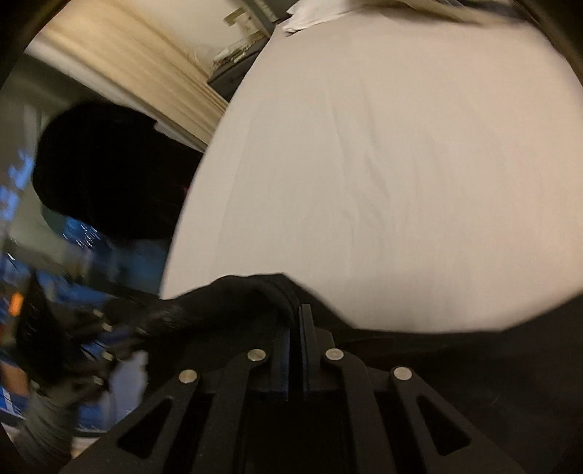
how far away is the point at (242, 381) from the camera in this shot 6.2 centimeters
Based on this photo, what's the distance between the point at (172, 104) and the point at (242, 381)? 176.2 centimeters
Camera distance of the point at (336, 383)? 6.8 centimeters
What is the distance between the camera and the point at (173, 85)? 114.6 centimeters
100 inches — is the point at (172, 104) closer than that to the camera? Yes
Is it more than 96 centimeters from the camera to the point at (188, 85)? Yes
